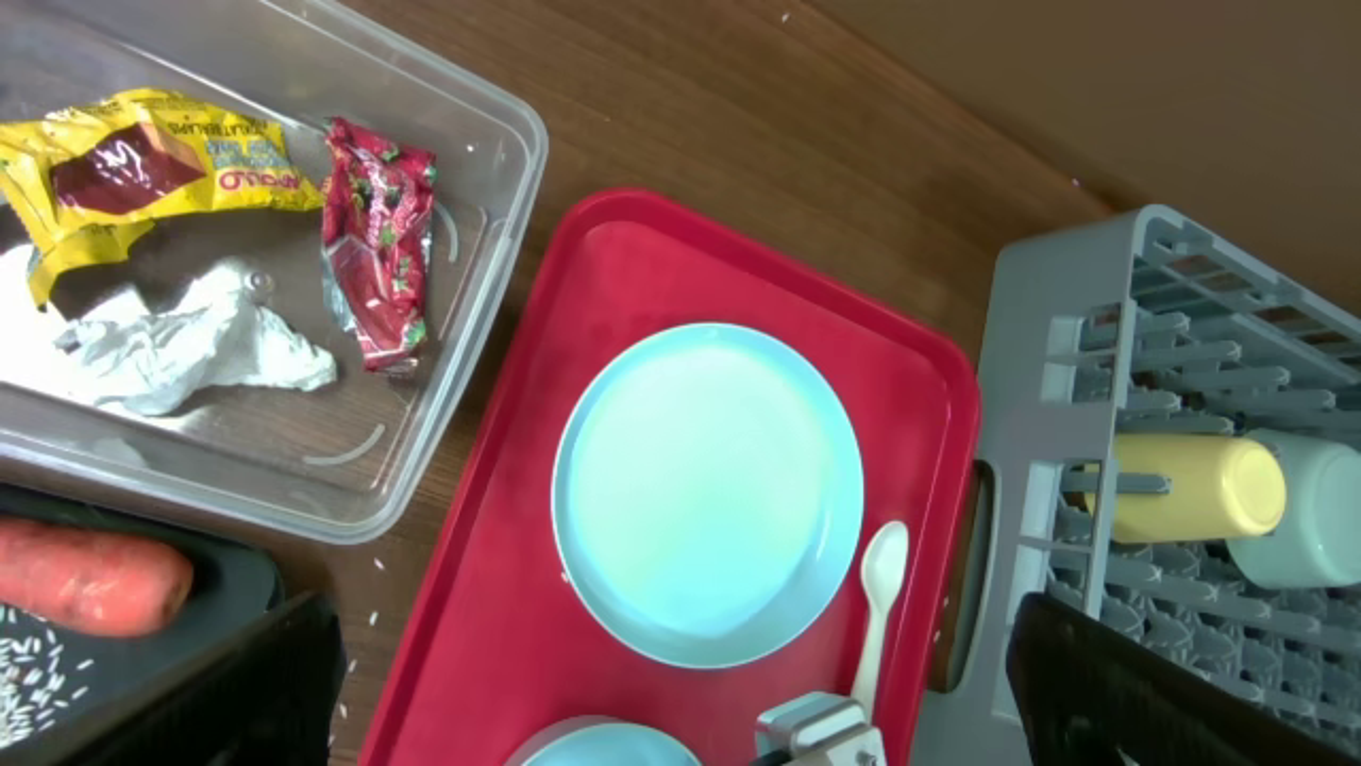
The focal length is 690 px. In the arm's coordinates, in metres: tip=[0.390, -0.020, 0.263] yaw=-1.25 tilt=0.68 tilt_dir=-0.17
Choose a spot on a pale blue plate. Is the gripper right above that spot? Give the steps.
Pale blue plate: at (707, 471)
Where the gripper would land: (480, 517)
Offset right in the image ≈ 0.123 m
Offset up in the image ≈ 0.024 m
Image right, in the arm's axes = (cos(yaw), sin(yaw)) = (cos(-1.25), sin(-1.25)) = (0.315, -0.949)
Image up, in the arm's axes = (-sin(yaw), cos(yaw)) = (0.949, 0.315)
Move = offset right × image right + offset up × image up = 0.123 × (0.315, -0.949) + 0.024 × (0.949, 0.315) = (0.062, -0.109) m
Goal = tip + move = (0.390, -0.020) + (0.062, -0.109) = (0.452, -0.129) m
Distance to move = √(0.062² + (-0.109)²) = 0.125 m
Lined up (within 0.02 m)? 0.125 ≥ 0.02, so no
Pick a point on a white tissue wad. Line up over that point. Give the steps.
White tissue wad: at (220, 341)
Where the gripper would land: (480, 517)
Offset right in the image ≈ -0.116 m
Offset up in the image ≈ 0.078 m
Image right, in the arm's axes = (cos(yaw), sin(yaw)) = (cos(-1.25), sin(-1.25)) = (0.315, -0.949)
Image up, in the arm's axes = (-sin(yaw), cos(yaw)) = (0.949, 0.315)
Move = offset right × image right + offset up × image up = -0.116 × (0.315, -0.949) + 0.078 × (0.949, 0.315) = (0.037, 0.135) m
Goal = tip + move = (0.390, -0.020) + (0.037, 0.135) = (0.427, 0.115) m
Distance to move = √(0.037² + 0.135²) = 0.140 m
Lined up before moving (within 0.02 m)? 0.140 ≥ 0.02, so no
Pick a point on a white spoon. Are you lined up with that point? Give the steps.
White spoon: at (885, 554)
Where the gripper would land: (480, 517)
Offset right in the image ≈ 0.241 m
Offset up in the image ≈ -0.024 m
Image right, in the arm's axes = (cos(yaw), sin(yaw)) = (cos(-1.25), sin(-1.25)) = (0.315, -0.949)
Image up, in the arm's axes = (-sin(yaw), cos(yaw)) = (0.949, 0.315)
Move = offset right × image right + offset up × image up = 0.241 × (0.315, -0.949) + (-0.024) × (0.949, 0.315) = (0.053, -0.236) m
Goal = tip + move = (0.390, -0.020) + (0.053, -0.236) = (0.443, -0.256) m
Distance to move = √(0.053² + (-0.236)²) = 0.242 m
Lined up (within 0.02 m)? 0.242 ≥ 0.02, so no
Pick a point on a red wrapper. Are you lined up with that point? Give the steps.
Red wrapper: at (379, 184)
Where the gripper would land: (480, 517)
Offset right in the image ≈ -0.057 m
Offset up in the image ≈ 0.158 m
Image right, in the arm's axes = (cos(yaw), sin(yaw)) = (cos(-1.25), sin(-1.25)) = (0.315, -0.949)
Image up, in the arm's axes = (-sin(yaw), cos(yaw)) = (0.949, 0.315)
Move = offset right × image right + offset up × image up = -0.057 × (0.315, -0.949) + 0.158 × (0.949, 0.315) = (0.132, 0.104) m
Goal = tip + move = (0.390, -0.020) + (0.132, 0.104) = (0.522, 0.084) m
Distance to move = √(0.132² + 0.104²) = 0.168 m
Lined up (within 0.02 m)? 0.168 ≥ 0.02, so no
